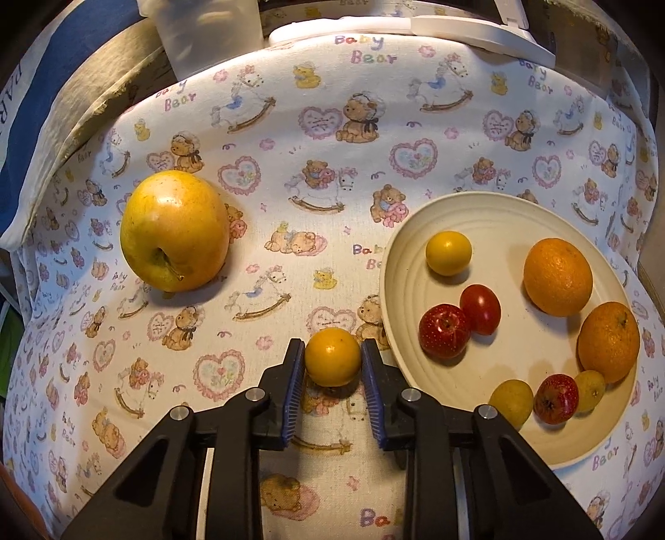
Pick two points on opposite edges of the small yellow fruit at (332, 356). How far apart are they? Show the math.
Actual span ≈ 2.7 cm
Edge pixels: (332, 327), (332, 386)
Span in the image = 386 - 327 = 59 px
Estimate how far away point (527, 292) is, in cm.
13.2
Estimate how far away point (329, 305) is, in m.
0.16
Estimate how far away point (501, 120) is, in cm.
13.0
